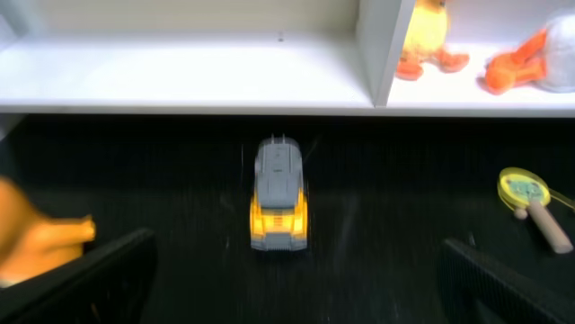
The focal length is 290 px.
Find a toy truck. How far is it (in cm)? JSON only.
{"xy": [278, 210], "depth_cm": 27.5}
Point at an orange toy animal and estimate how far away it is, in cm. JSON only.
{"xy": [42, 239], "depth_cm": 23.2}
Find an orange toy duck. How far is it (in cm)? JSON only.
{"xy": [428, 28], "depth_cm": 34.5}
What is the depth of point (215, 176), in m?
0.376
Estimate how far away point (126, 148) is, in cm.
41.3
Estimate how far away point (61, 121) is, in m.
0.454
